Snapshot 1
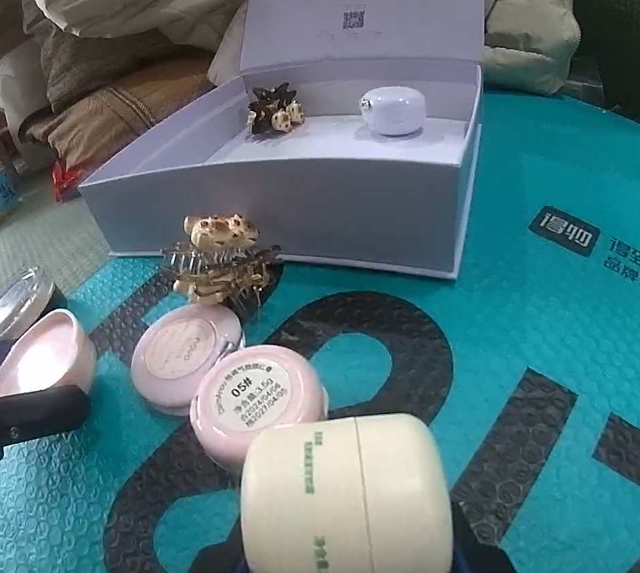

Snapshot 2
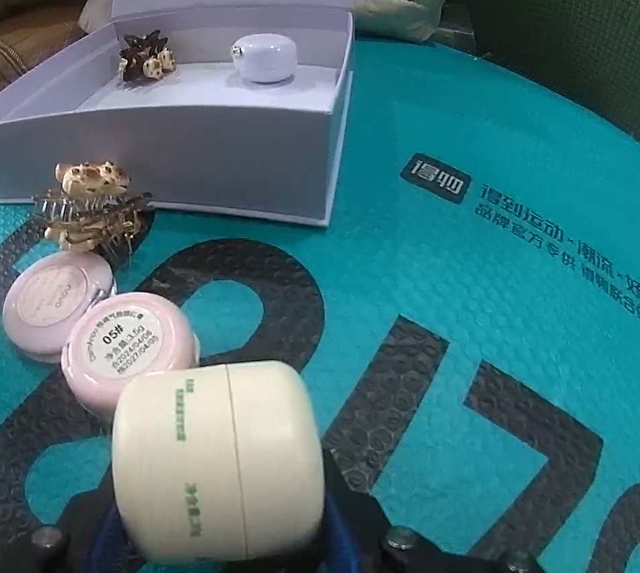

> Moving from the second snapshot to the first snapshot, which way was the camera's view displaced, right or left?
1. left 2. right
1
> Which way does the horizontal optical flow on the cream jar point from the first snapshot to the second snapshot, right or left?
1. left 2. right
1
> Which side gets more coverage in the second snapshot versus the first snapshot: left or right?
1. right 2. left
1
